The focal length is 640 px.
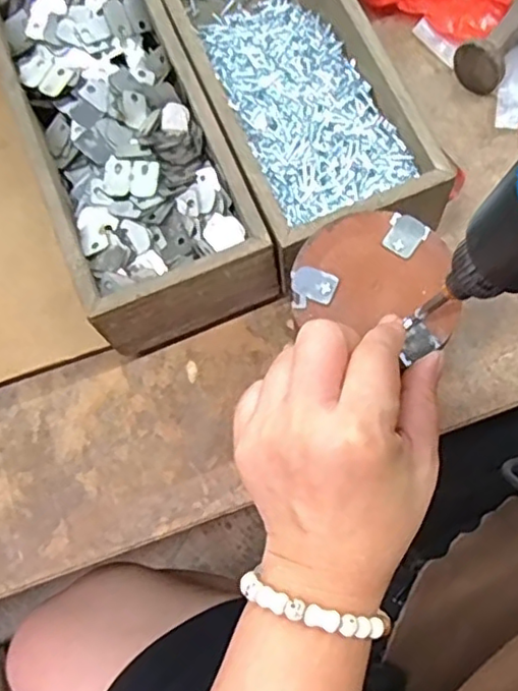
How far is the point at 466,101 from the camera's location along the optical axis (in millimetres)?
441

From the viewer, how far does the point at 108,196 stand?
363 millimetres

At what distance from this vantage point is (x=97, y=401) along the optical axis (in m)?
0.391

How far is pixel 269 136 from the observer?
1.259 ft

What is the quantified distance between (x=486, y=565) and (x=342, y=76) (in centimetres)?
29.0

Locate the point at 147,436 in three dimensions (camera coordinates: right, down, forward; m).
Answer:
(-0.066, 0.055, 0.383)

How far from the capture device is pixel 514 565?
0.307m

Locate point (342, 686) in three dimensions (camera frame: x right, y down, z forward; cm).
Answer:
(3.2, 13.0, 23.1)

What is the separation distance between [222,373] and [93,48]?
0.662ft

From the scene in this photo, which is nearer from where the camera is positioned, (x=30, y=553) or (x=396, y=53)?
(x=30, y=553)

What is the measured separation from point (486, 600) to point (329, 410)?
15.3cm

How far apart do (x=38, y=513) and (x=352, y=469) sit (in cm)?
22.2

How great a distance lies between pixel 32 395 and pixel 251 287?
151 millimetres

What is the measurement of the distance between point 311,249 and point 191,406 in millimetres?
135

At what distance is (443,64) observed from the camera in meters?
0.450

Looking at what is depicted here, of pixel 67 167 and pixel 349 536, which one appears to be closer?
pixel 349 536

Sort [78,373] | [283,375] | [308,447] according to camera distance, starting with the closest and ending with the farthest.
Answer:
[308,447] → [283,375] → [78,373]

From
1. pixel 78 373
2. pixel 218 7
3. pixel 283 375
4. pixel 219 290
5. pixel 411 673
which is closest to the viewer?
pixel 283 375

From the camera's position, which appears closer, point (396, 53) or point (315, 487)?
point (315, 487)

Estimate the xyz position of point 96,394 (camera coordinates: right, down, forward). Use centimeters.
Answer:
(-9.7, 3.1, 39.3)

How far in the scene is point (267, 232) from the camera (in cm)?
33.4

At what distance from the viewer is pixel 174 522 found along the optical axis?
0.362 meters

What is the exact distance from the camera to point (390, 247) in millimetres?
299
